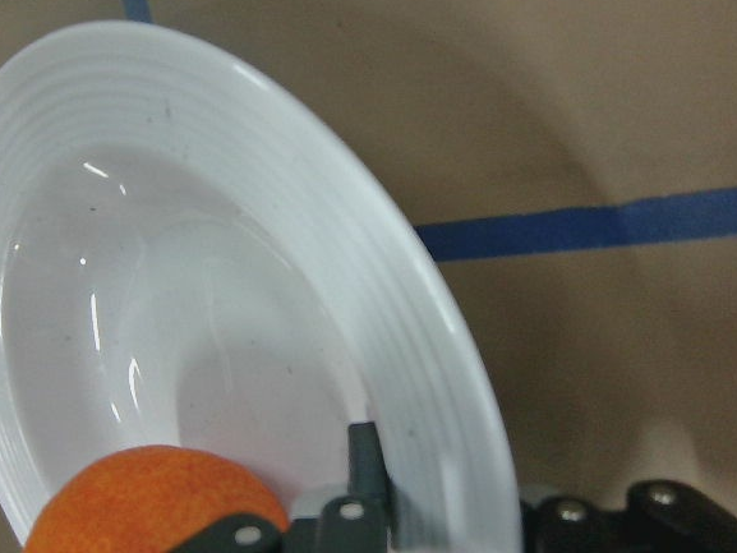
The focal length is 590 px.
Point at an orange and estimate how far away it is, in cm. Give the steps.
Location: (141, 501)
Endpoints: (51, 499), (277, 499)
Size in pixels = 277 - 51 = 226 px
Real size ≈ 6.5 cm
Distance = focal length * real size / size in pixels = 590 * 6.5 / 226 = 17.0 cm
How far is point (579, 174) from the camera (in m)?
0.130
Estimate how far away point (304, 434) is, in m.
0.180
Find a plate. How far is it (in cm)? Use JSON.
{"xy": [178, 266], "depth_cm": 18.7}
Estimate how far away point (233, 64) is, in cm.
12.3
